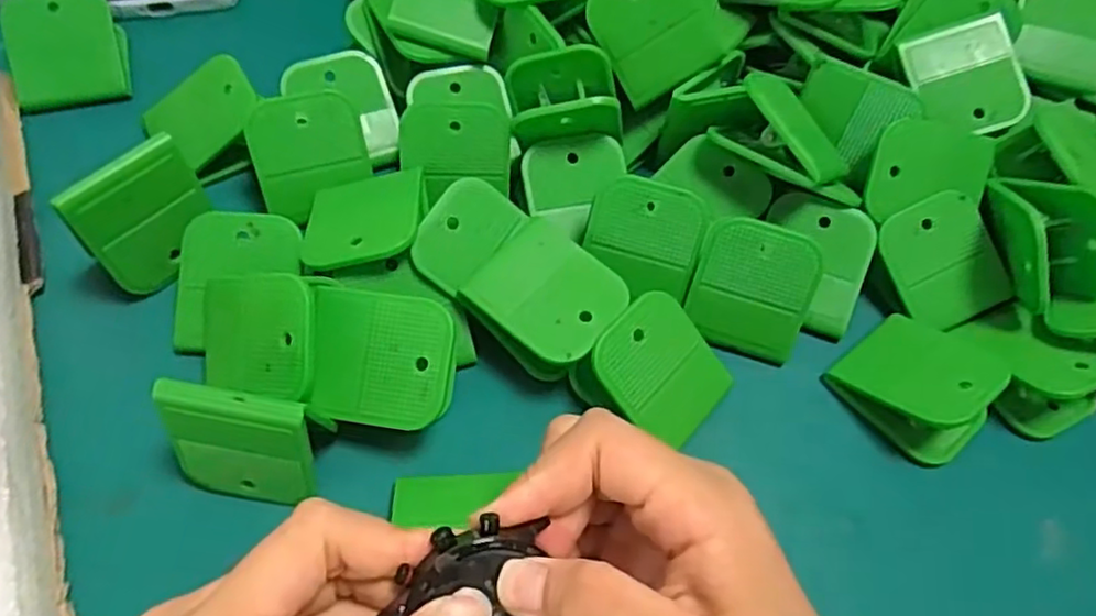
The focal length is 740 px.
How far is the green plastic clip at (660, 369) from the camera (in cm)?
29.5
